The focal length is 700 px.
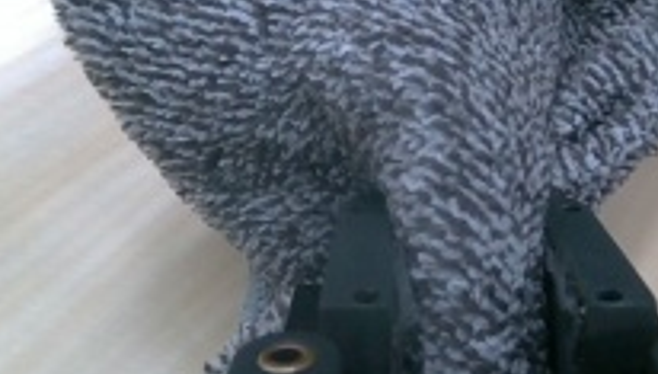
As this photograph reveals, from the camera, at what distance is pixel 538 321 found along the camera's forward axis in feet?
0.267

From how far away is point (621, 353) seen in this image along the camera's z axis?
0.231 feet

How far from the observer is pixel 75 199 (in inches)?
7.10

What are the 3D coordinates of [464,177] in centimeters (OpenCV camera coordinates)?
(1.7, -0.1, 8.7)

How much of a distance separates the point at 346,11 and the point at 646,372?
63 millimetres

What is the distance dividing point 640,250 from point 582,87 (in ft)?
0.337

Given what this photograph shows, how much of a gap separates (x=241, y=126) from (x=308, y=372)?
0.162 feet

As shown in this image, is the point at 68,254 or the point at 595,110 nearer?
the point at 595,110

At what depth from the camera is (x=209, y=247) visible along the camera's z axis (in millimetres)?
176

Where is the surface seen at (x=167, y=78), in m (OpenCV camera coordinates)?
(-0.024, -0.016, 0.106)

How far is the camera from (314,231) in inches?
4.32

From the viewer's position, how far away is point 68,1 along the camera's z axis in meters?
0.107

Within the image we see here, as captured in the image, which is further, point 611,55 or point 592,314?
point 611,55

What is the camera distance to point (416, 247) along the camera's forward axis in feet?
0.278

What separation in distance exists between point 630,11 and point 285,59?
0.180ft

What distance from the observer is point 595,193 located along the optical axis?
103 mm

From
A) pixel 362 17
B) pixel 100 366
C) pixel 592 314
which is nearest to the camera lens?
pixel 592 314

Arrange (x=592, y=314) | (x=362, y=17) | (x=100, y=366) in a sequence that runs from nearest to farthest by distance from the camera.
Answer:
(x=592, y=314)
(x=362, y=17)
(x=100, y=366)

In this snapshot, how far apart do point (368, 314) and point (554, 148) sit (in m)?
0.045

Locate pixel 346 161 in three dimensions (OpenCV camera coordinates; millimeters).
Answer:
(3, -4, 105)

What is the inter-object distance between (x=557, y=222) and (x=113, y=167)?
0.130m

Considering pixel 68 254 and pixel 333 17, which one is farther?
pixel 68 254

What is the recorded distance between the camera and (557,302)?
7.8 cm
